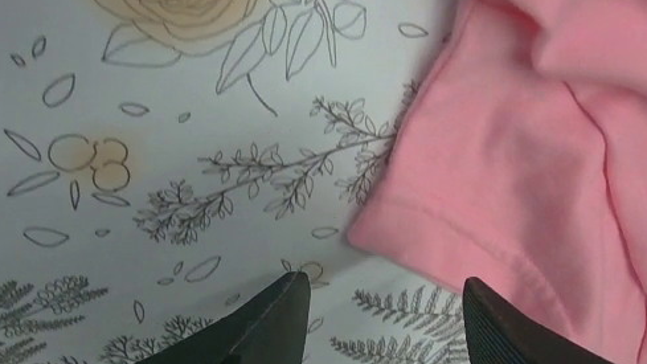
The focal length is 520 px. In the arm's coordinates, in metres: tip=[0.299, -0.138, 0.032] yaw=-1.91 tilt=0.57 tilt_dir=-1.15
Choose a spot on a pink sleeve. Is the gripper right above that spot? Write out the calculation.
Pink sleeve: pixel (608, 126)
Going straight down, the gripper lands at: (357, 254)
Error right in the image ≈ 0.077 m
Error up in the image ≈ 0.037 m
Image right, in the arm's axes = (cos(yaw), sin(yaw)) = (cos(-1.91), sin(-1.91)) = (-0.333, -0.943)
Image up, in the arm's axes = (-sin(yaw), cos(yaw)) = (0.943, -0.333)
Move = error right × image right + error up × image up = 0.077 × (-0.333, -0.943) + 0.037 × (0.943, -0.333) = (0.009, -0.085) m
Target = tip + move = (0.299, -0.138) + (0.009, -0.085) = (0.308, -0.223) m
Length of the move = √(0.009² + (-0.085)²) = 0.085 m
Lined up (within 0.02 m)? 0.085 ≥ 0.02, so no
